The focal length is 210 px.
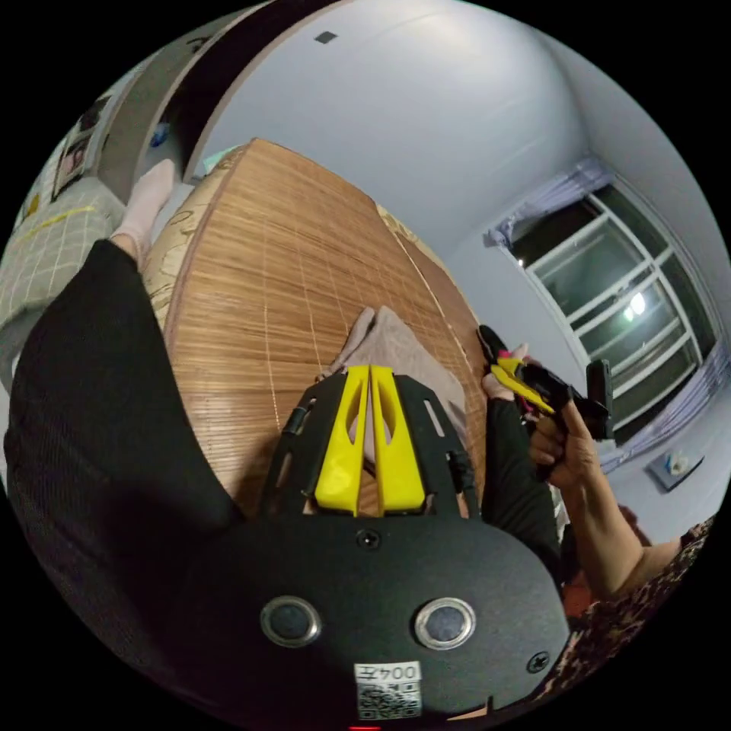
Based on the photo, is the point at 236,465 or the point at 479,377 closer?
the point at 236,465

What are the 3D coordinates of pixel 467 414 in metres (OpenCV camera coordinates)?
(0.259, 0.111, 0.528)

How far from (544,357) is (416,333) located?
2296 mm

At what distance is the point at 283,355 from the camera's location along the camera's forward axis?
28.0 centimetres

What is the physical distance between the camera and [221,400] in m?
0.204

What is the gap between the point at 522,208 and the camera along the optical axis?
1808mm

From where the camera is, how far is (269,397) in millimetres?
243

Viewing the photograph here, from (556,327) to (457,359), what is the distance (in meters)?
2.194

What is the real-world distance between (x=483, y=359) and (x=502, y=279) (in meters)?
2.109

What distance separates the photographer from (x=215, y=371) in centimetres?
21.1

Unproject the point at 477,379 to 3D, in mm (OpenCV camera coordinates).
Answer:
(373, 24, 691)

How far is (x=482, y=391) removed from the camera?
0.678 m

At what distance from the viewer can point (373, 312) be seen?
1.447ft

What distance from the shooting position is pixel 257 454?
20.5 cm

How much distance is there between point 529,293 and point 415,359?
253.3 centimetres

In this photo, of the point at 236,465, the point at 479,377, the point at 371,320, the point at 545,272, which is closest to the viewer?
the point at 236,465

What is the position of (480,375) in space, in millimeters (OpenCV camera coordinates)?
(414, 9, 742)

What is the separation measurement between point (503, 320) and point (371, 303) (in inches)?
96.26

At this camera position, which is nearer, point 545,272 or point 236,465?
point 236,465

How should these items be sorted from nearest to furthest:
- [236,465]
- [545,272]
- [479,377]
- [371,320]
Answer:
[236,465] < [371,320] < [479,377] < [545,272]

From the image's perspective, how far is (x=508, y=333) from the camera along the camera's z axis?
222.8 cm

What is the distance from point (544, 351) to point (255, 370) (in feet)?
8.858
